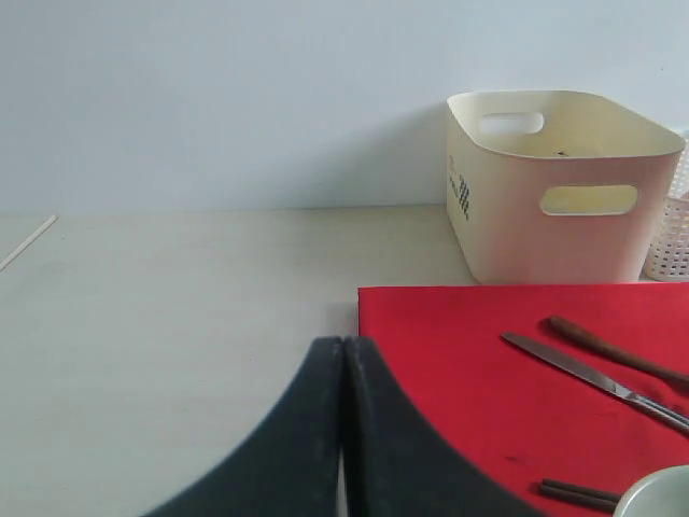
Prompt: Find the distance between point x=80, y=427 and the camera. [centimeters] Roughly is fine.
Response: 35

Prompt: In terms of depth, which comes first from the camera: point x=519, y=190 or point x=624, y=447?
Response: point x=624, y=447

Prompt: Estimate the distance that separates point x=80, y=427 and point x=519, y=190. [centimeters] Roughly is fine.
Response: 34

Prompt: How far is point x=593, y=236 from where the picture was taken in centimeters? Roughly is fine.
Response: 41

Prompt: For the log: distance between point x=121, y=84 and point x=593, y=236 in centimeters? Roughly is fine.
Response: 49

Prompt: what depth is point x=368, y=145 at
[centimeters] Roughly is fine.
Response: 61

